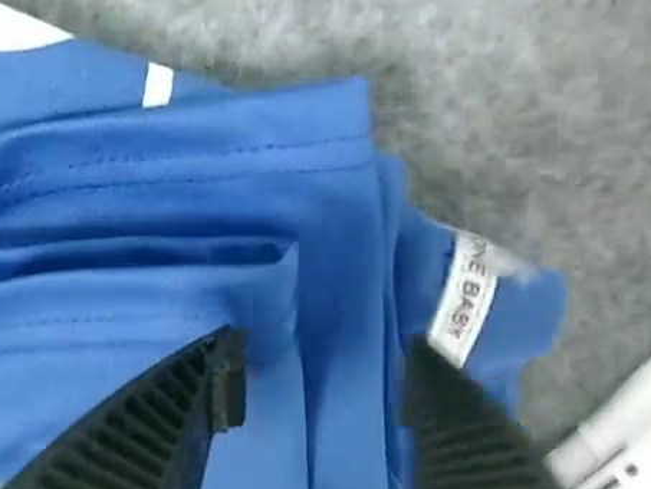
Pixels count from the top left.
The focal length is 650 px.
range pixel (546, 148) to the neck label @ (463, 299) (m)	0.043
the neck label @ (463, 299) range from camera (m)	0.141
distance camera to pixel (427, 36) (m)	0.144
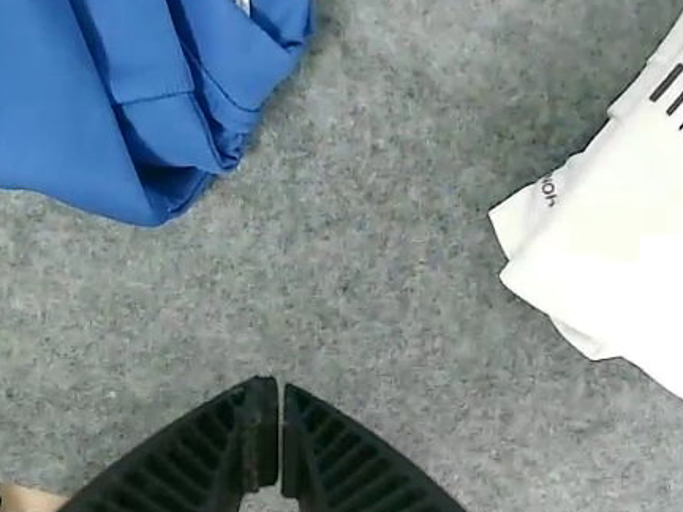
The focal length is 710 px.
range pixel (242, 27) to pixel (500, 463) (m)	0.176
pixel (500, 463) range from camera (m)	0.262
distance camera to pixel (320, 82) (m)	0.218
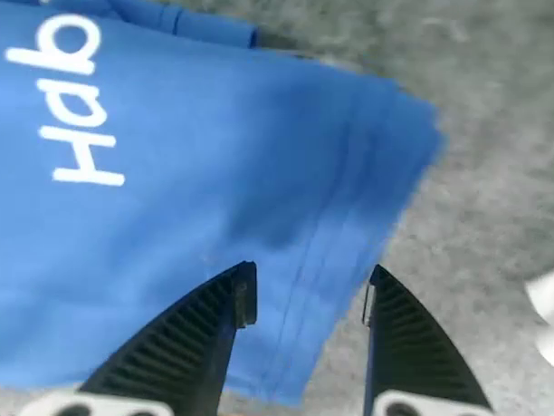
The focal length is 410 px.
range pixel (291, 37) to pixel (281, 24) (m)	0.005
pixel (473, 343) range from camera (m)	0.195
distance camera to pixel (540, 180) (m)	0.138
